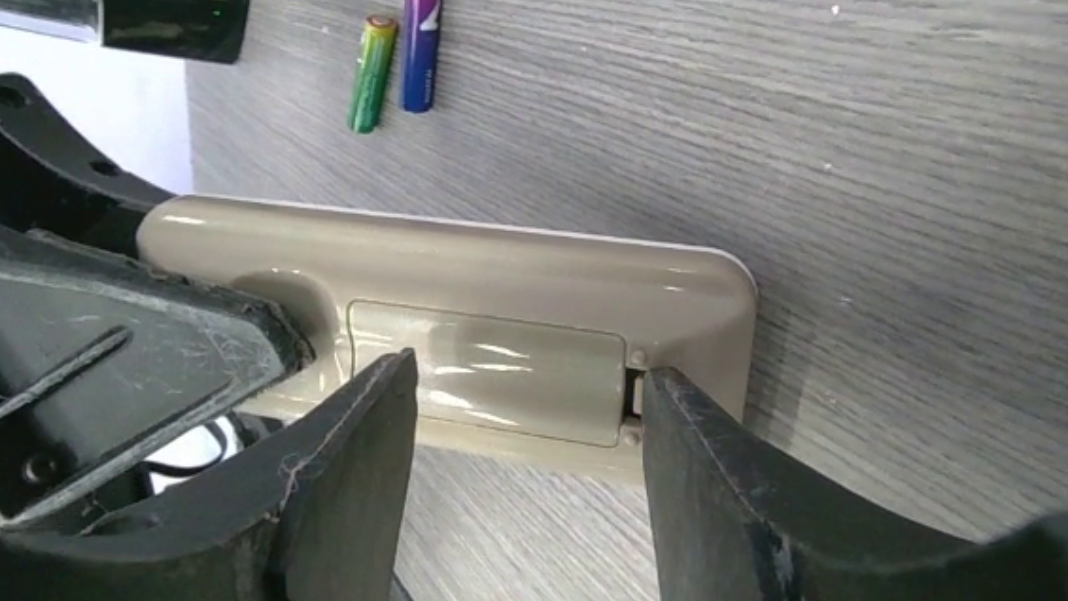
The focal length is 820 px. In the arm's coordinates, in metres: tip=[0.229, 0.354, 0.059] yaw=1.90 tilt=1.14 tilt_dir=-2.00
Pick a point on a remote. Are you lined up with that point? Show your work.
Remote: at (492, 286)
Going straight down, the gripper lands at: (547, 376)
Error right in the image ≈ -0.009 m
Error up in the image ≈ 0.016 m
Image right, in the arm's axes = (cos(yaw), sin(yaw)) = (cos(1.90), sin(1.90)) = (-0.323, 0.946)
Image up, in the arm's axes = (-sin(yaw), cos(yaw)) = (-0.946, -0.323)
Move = error right · image right + error up · image up = -0.009 · (-0.323, 0.946) + 0.016 · (-0.946, -0.323) = (-0.012, -0.014) m
New position = tip + move = (0.229, 0.354) + (-0.012, -0.014) = (0.217, 0.340) m
Length of the move = √((-0.012)² + (-0.014)²) = 0.018 m
Lined up (within 0.02 m)? 0.018 < 0.02, so yes
